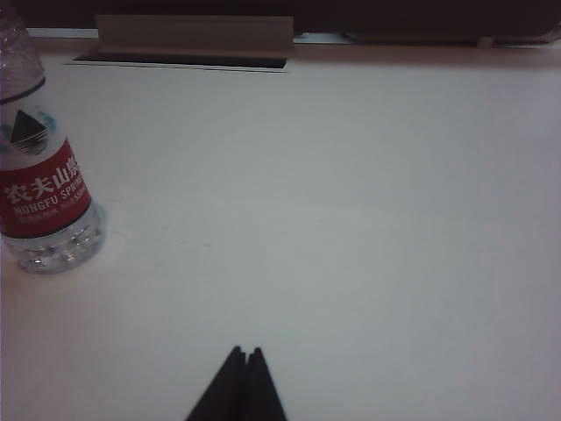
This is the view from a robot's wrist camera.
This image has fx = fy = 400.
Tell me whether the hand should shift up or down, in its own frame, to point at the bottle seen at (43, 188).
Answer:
down
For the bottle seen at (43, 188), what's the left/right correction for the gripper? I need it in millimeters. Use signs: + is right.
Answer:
-149
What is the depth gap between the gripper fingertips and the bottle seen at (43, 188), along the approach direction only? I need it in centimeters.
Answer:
16.0
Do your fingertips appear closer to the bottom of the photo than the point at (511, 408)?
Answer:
no
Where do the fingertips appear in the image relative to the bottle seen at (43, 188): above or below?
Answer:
below
